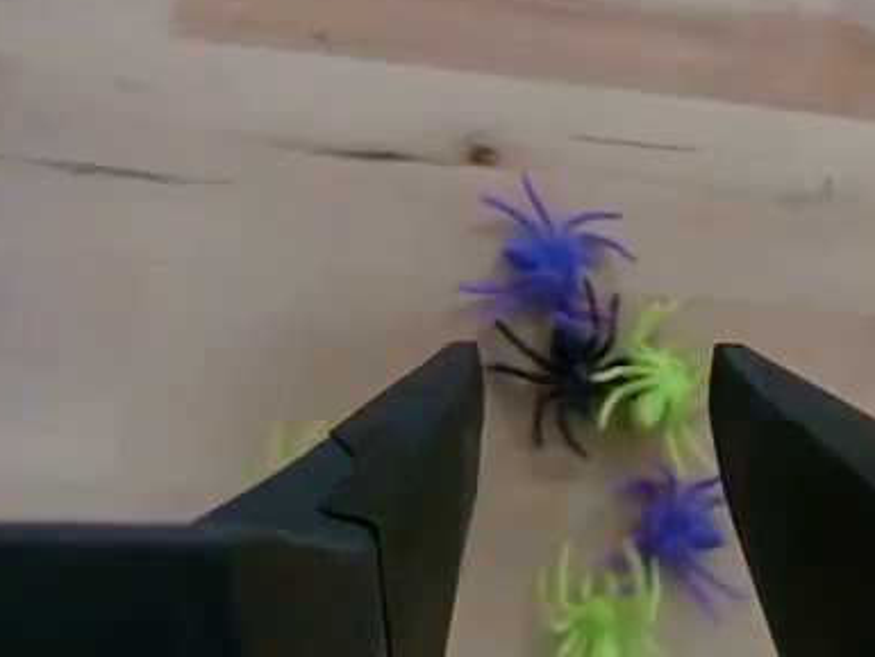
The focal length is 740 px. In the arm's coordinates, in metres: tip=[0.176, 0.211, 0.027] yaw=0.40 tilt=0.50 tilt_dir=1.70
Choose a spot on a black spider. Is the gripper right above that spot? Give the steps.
Black spider: at (569, 392)
Going straight down, the gripper lands at: (558, 374)
Offset right in the image ≈ 0.002 m
Offset up in the image ≈ -0.004 m
Image right, in the arm's axes = (cos(yaw), sin(yaw)) = (cos(0.40), sin(0.40)) = (0.921, 0.389)
Image up, in the arm's axes = (-sin(yaw), cos(yaw)) = (-0.389, 0.921)
Move = offset right × image right + offset up × image up = 0.002 × (0.921, 0.389) + (-0.004) × (-0.389, 0.921) = (0.003, -0.003) m
Goal = tip + move = (0.176, 0.211) + (0.003, -0.003) = (0.179, 0.208) m
Length of the move = √(0.003² + (-0.003)²) = 0.004 m
Lined up (within 0.02 m)? 0.004 < 0.02, so yes
